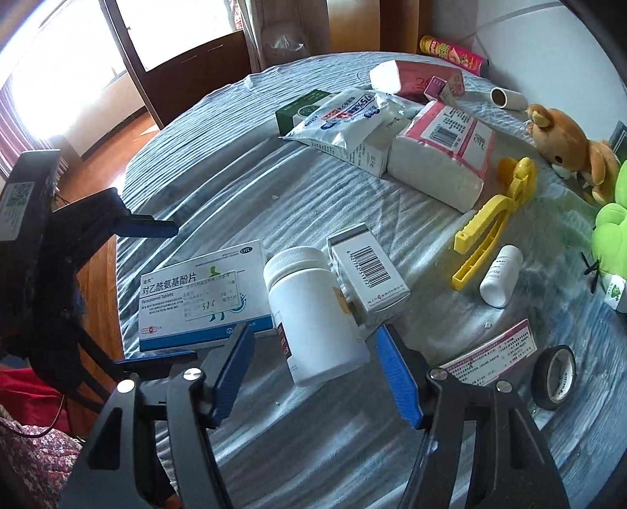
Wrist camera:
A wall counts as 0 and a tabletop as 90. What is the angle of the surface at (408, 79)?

Around 30 deg.

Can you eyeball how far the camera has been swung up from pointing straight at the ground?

Around 29 deg.

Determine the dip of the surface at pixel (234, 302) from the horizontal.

Around 1 deg.

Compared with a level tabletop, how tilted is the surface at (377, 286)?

Around 4 deg.

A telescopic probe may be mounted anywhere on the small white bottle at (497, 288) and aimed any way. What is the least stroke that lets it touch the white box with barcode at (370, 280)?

Around 6.8 cm.

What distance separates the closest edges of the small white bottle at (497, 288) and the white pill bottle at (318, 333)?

Around 10.2 cm.

